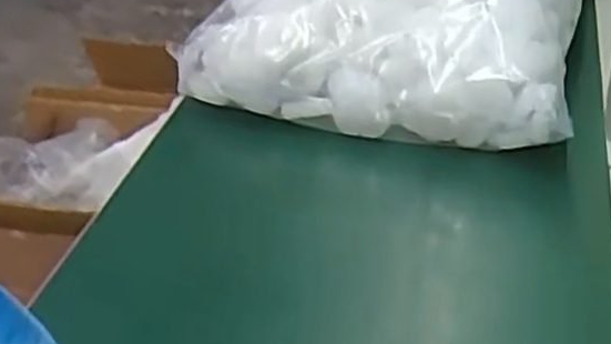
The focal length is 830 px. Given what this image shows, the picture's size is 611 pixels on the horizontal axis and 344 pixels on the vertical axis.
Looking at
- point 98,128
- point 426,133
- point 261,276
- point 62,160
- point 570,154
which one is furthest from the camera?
point 98,128

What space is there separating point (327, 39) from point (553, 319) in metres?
0.227

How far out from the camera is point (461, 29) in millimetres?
522

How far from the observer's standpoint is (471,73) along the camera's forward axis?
507 mm

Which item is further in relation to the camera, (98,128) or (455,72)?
(98,128)

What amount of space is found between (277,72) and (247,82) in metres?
0.020

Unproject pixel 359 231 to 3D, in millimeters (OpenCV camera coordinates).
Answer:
(34, 37, 521)

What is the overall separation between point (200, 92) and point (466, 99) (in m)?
0.176

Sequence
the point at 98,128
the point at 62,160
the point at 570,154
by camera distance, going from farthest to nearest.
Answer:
the point at 98,128 → the point at 62,160 → the point at 570,154

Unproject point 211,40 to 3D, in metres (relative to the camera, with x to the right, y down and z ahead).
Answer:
(-0.062, -0.087, 0.559)

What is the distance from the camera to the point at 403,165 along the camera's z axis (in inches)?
20.94

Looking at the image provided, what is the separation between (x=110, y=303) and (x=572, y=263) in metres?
0.384

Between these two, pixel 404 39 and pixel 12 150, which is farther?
pixel 12 150

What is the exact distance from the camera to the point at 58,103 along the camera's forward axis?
101.2cm

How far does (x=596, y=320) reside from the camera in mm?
492

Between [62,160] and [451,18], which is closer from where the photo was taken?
[451,18]

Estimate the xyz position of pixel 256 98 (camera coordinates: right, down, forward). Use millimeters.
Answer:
(-31, -49, 551)

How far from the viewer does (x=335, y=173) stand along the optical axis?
1.781 ft

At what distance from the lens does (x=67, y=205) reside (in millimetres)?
872

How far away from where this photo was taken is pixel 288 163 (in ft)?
1.829

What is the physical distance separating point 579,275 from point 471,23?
17.1 cm

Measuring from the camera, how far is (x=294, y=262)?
23.28 inches

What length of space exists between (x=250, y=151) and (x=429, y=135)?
0.403 ft
